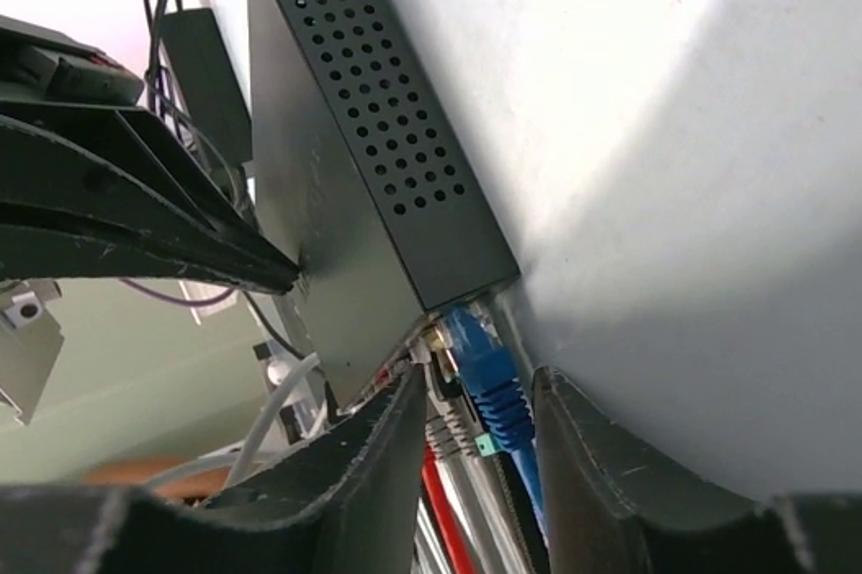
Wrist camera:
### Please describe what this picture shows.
A gripper's dark fingers are positioned around a blue cable connector plugged into a dark box, with several other cables alongside it and a pale surface to the right.

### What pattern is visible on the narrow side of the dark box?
Rows of small round holes

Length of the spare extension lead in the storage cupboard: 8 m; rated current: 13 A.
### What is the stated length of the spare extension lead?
8 m

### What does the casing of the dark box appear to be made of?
Metal

